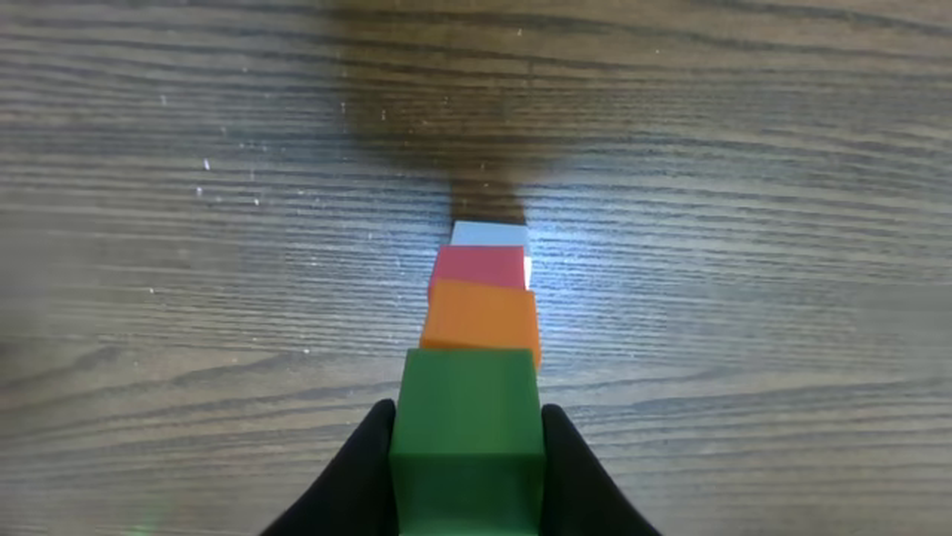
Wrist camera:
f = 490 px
(1) Answer farther or closer: relative to the camera, which way must the green cube at [467, 448] move to reach the orange cube at [481, 317]?
Solution: Farther
(2) On screen, is the orange cube at [481, 317] positioned down or up compared with the green cube at [467, 448]?
Solution: Up
